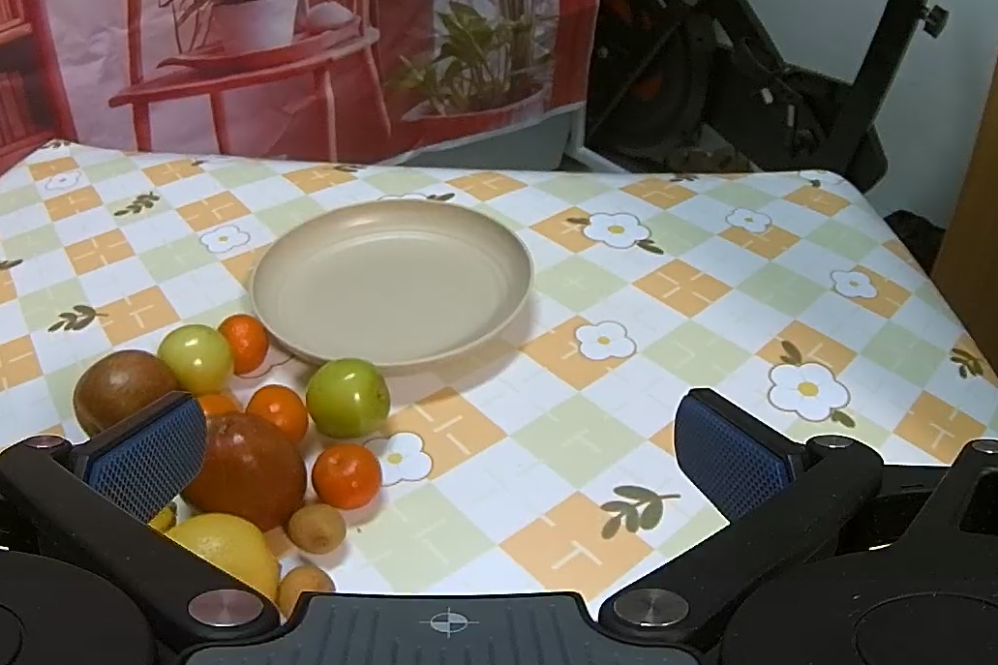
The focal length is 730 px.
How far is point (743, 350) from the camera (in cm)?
44.6
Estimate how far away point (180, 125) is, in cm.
106.7
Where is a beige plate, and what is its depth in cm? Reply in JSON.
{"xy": [401, 286], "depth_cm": 51.9}
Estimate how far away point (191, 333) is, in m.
0.40
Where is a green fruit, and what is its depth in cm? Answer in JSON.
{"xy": [347, 390], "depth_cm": 38.2}
